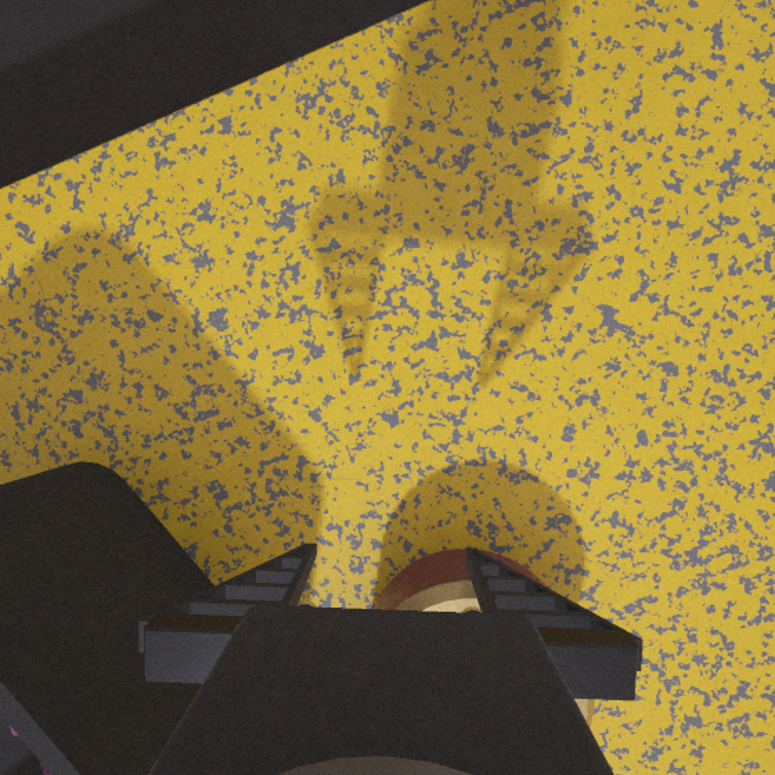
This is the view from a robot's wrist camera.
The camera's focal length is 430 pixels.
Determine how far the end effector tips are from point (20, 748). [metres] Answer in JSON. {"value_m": 0.220}
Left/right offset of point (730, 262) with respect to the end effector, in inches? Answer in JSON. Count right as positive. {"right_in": 5.3}
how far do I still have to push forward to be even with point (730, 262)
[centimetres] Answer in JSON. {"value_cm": 3.9}
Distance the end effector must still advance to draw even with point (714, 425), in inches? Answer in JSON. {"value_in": 1.6}
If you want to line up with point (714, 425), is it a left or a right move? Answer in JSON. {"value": "right"}
